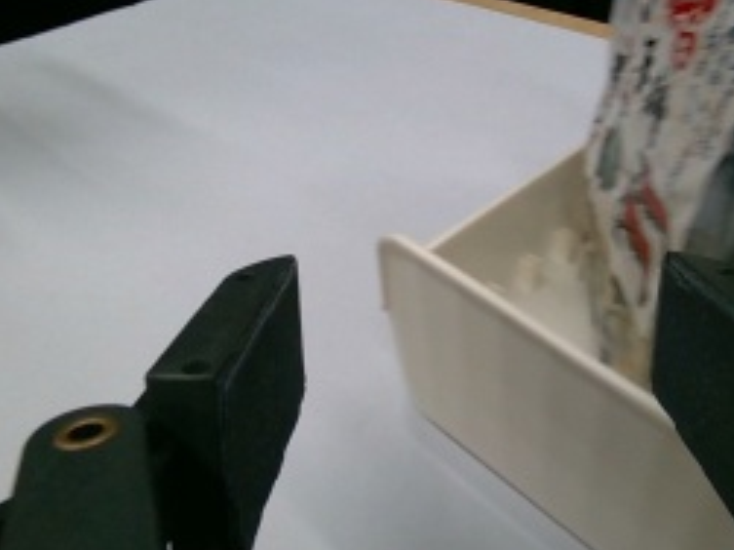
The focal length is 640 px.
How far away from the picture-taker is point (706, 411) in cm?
8.2

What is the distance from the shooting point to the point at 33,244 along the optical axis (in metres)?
0.353

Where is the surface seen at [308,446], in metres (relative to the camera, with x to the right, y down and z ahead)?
(-0.021, 0.062, 0.237)

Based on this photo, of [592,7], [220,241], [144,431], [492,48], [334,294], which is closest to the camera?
[144,431]

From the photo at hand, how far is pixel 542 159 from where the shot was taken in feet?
1.183

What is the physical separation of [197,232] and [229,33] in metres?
0.289

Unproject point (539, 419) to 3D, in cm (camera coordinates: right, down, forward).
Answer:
(4.7, 3.9, 17.0)

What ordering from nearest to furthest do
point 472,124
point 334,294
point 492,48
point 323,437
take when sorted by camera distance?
1. point 323,437
2. point 334,294
3. point 472,124
4. point 492,48

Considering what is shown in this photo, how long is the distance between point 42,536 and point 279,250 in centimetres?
27.0

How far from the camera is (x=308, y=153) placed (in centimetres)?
39.3

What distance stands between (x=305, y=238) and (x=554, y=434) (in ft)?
0.624

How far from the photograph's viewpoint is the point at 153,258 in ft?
1.090

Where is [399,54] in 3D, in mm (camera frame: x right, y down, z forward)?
(26, -174, 494)

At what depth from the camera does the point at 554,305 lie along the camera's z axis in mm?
270

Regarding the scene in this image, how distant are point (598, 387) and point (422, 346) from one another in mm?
66

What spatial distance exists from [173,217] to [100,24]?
35.0 cm

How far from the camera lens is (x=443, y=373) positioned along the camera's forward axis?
19.7cm

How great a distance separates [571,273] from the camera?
0.283m

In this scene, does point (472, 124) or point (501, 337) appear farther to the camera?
point (472, 124)

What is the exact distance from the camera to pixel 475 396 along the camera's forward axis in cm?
18.8

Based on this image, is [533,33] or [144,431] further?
[533,33]

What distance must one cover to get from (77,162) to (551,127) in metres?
0.298

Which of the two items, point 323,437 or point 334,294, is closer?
point 323,437
